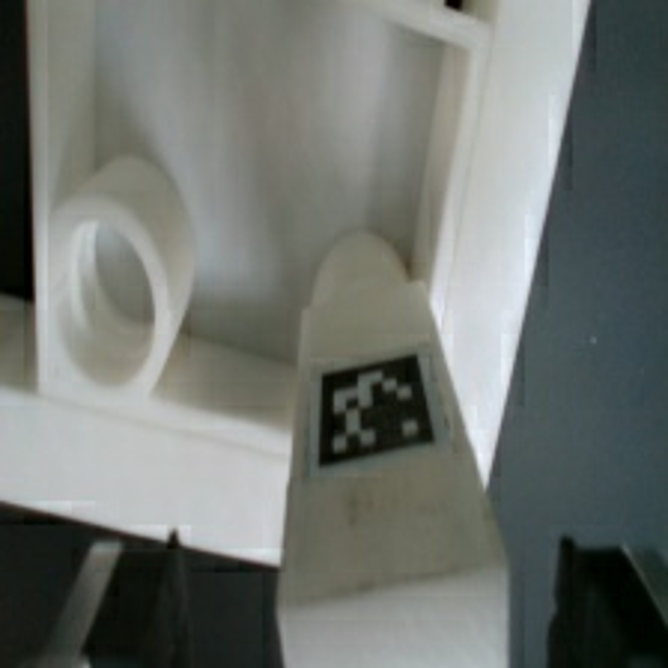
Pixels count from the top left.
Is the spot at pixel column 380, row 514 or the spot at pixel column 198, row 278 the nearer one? The spot at pixel column 380, row 514
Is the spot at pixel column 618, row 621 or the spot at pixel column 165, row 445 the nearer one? The spot at pixel column 618, row 621
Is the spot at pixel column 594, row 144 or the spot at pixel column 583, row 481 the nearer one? The spot at pixel column 594, row 144
